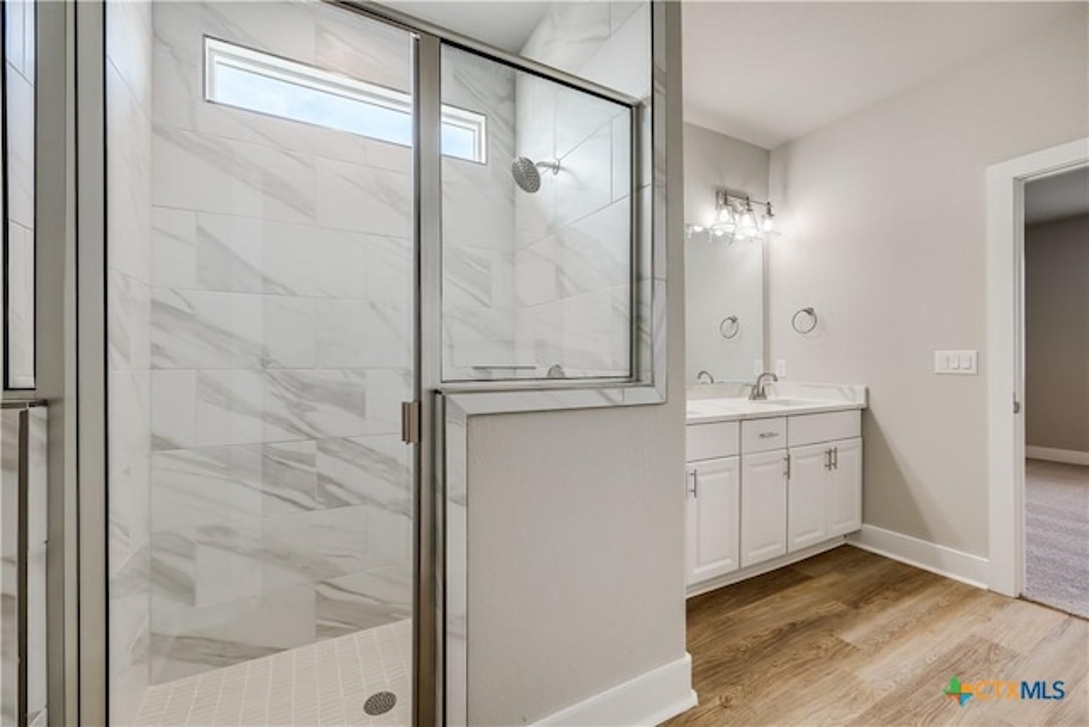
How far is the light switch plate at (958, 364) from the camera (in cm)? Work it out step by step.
Edges: (933, 362), (978, 362)
Real size ≈ 22.1 cm
Size in the image = 978 - 933 = 45 px
Focal length ≈ 490 px
Distance = focal length * real size / size in the image = 490 * 22.1 / 45 = 240.6 cm
